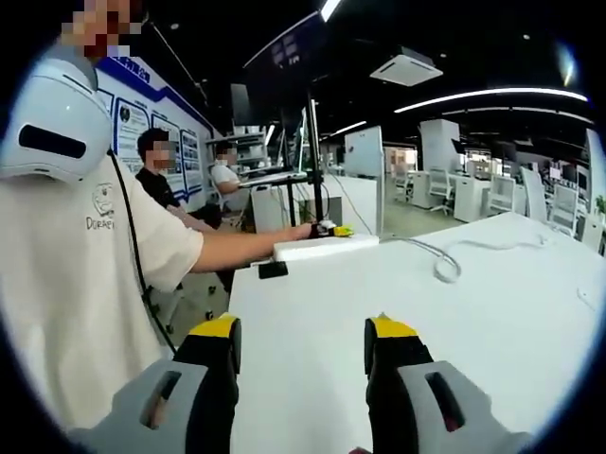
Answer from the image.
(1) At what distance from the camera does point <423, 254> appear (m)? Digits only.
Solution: 0.337
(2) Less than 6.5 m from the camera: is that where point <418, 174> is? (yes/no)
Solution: Yes
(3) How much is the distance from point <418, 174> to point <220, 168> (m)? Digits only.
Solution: 3.605
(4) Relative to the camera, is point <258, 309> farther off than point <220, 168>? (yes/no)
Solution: No
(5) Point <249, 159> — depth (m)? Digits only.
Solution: 4.237
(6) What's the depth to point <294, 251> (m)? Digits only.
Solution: 0.380
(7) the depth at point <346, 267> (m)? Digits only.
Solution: 0.334
